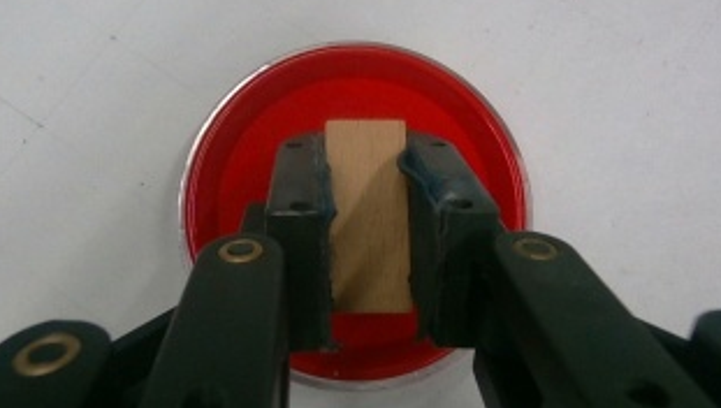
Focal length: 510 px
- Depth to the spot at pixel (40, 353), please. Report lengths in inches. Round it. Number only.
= 2
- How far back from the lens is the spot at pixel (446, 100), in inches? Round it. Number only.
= 5
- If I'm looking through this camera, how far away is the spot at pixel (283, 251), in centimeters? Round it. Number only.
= 8
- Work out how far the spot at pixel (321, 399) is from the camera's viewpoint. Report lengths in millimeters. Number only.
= 118
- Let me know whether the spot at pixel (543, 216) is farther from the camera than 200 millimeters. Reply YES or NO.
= NO
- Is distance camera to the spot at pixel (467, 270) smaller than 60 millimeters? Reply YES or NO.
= NO
